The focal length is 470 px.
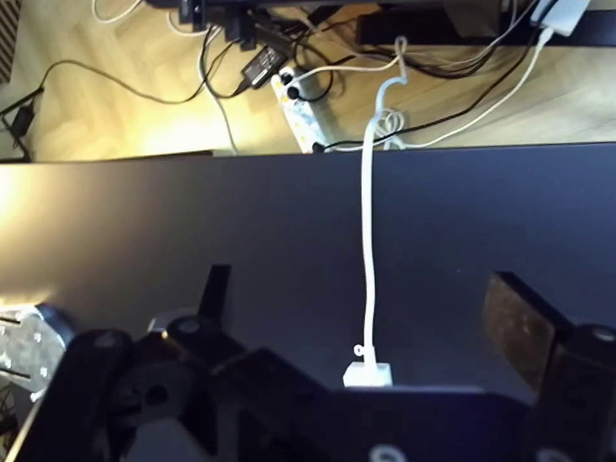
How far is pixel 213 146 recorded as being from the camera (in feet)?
5.26

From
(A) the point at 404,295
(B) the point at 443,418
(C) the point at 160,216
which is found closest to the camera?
(B) the point at 443,418

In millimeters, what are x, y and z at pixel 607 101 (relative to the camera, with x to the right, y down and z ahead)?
(663, -288, 1106)

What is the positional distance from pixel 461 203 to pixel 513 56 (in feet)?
2.65

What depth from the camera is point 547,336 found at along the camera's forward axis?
0.13 m

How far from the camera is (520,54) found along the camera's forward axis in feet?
3.78

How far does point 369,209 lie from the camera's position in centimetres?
55.7

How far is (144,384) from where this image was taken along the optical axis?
0.11m

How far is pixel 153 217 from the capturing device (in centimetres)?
68.0

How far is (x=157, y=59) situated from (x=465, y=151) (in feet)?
4.63

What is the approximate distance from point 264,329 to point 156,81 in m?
1.29

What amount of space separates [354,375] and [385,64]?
36.58 inches

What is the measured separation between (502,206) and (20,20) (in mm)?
2096

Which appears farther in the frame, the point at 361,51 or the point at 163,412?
the point at 361,51

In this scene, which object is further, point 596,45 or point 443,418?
point 596,45

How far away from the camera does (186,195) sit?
649mm

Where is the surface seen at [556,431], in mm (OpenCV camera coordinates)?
(39, 32, 78)

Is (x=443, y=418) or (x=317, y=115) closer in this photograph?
(x=443, y=418)

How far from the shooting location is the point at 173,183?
0.65m

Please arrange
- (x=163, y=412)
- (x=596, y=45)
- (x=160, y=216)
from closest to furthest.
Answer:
(x=163, y=412) → (x=160, y=216) → (x=596, y=45)

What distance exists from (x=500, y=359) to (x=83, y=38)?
1821 millimetres

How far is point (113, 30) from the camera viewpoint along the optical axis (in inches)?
65.88

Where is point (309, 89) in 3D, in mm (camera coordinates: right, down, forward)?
(2, -409, 1366)
